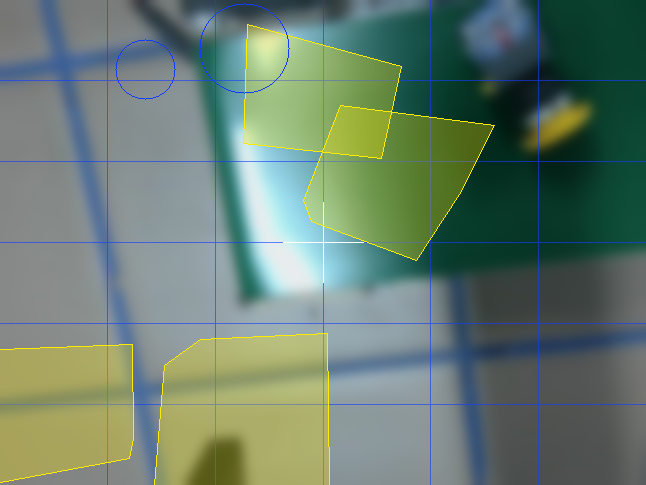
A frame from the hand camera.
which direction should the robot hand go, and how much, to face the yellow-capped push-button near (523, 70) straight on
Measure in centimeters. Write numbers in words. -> right by five centimetres, up by eleven centimetres
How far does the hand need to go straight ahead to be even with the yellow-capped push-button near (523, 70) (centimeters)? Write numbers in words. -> eighteen centimetres
